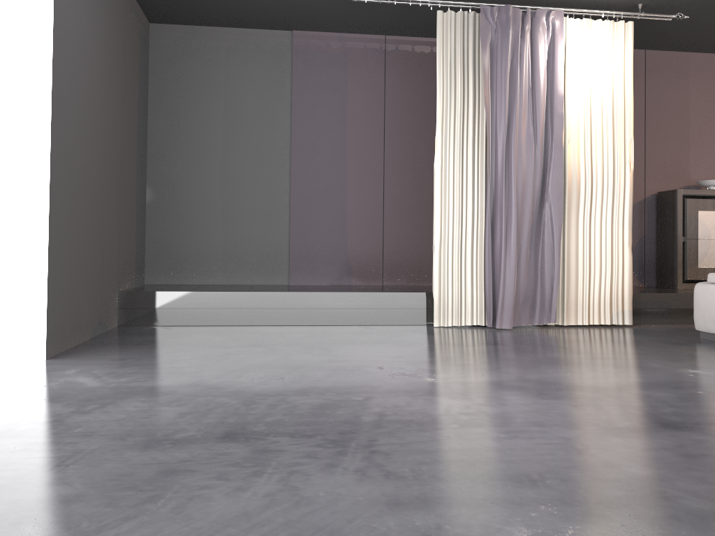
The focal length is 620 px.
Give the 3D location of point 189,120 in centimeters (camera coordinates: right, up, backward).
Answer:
(-175, 122, -643)

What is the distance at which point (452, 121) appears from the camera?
5.55m

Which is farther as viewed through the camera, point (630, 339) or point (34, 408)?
point (630, 339)

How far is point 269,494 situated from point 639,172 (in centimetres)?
648

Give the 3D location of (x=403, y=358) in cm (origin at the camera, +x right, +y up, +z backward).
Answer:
(29, -76, -389)

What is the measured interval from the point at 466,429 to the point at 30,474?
148 cm

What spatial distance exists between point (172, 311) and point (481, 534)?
4.34 m

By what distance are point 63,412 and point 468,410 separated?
66.1 inches

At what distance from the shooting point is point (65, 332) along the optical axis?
13.2 feet

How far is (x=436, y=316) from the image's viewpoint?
5505 mm

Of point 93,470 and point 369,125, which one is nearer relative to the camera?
point 93,470

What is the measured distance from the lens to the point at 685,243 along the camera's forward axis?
21.8ft

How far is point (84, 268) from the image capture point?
4387 millimetres

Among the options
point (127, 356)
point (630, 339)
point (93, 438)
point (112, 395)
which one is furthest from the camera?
point (630, 339)

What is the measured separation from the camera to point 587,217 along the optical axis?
5686mm

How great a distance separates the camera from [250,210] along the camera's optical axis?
6.49 meters

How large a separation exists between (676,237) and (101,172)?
5740 mm

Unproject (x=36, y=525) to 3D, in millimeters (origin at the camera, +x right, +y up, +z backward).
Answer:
(-777, -699, -1498)

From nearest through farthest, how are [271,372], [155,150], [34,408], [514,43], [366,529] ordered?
[366,529] < [34,408] < [271,372] < [514,43] < [155,150]

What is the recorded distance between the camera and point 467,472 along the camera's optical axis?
1.89m

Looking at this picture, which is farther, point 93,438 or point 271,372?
point 271,372

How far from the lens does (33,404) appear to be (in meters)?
2.65

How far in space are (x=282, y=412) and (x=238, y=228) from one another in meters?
4.10
